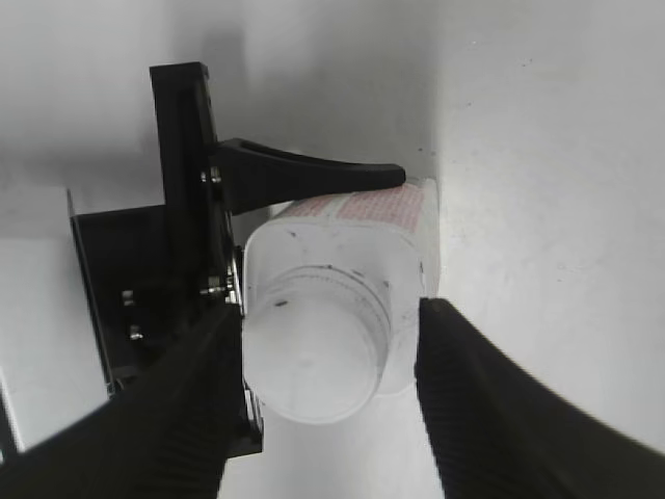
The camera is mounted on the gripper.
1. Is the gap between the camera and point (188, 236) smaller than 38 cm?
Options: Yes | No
Yes
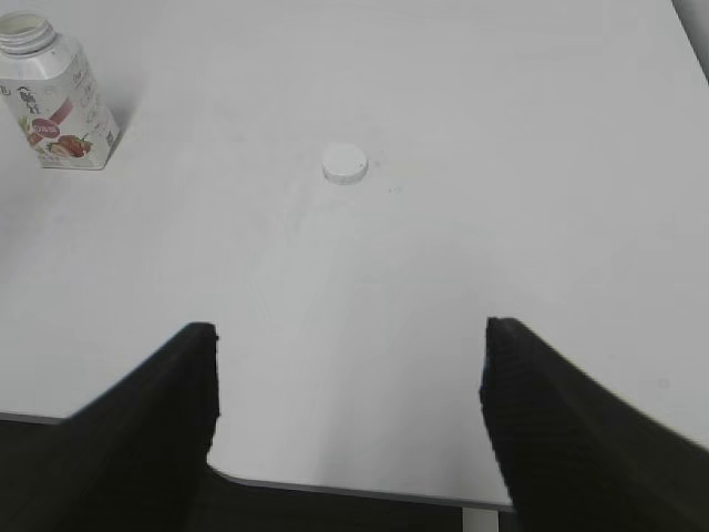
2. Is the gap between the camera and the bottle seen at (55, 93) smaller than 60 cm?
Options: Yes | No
Yes
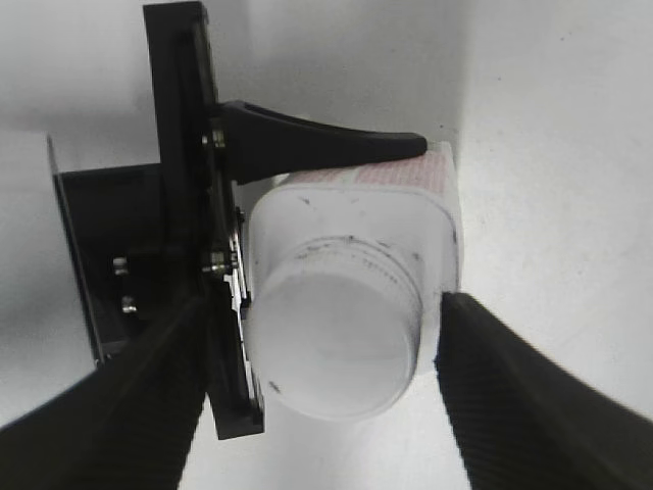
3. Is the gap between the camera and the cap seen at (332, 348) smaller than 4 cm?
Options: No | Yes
No
